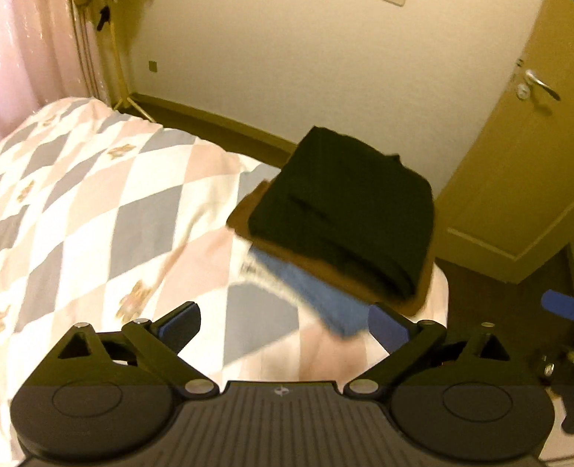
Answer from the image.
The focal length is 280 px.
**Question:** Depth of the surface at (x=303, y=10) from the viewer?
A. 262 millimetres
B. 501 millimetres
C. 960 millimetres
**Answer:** C

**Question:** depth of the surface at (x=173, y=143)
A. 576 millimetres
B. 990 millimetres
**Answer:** A

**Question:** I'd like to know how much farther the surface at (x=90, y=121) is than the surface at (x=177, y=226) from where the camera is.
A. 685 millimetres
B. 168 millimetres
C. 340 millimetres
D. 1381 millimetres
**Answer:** B

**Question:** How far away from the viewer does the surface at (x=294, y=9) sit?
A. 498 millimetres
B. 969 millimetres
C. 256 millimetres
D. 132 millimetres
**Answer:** B

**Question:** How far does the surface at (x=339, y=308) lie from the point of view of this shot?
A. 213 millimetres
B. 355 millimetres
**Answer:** B

